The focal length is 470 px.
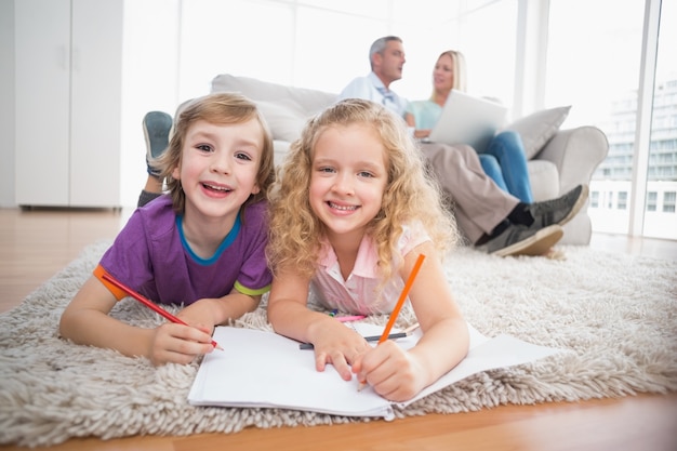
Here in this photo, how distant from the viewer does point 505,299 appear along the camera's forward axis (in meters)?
1.12

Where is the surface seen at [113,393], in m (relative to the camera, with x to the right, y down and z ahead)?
(-0.25, 0.19, 0.52)

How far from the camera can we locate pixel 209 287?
924 mm

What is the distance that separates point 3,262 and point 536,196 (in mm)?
2090

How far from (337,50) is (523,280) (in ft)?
14.7

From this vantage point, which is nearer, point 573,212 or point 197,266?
point 197,266

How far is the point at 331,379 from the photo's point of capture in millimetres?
574

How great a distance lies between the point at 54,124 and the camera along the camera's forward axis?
361cm

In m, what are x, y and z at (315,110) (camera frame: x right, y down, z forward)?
(-0.12, -0.60, 2.48)

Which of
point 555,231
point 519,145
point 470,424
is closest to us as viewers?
point 470,424

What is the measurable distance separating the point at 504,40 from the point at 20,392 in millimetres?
5078

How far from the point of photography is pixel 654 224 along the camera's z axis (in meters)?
3.25

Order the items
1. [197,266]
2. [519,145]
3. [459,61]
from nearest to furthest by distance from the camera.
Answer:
[197,266], [519,145], [459,61]

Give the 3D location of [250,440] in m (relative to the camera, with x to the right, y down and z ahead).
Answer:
(-0.09, 0.21, 0.47)

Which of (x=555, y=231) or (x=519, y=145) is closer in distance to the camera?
(x=555, y=231)

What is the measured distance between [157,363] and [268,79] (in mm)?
4624

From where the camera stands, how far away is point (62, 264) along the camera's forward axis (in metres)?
1.42

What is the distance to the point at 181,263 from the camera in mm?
869

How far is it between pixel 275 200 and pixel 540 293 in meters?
0.72

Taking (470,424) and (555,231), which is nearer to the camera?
(470,424)

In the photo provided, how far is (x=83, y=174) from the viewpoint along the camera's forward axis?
12.1ft

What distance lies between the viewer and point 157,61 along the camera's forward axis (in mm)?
4316

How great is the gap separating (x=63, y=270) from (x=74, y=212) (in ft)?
8.97
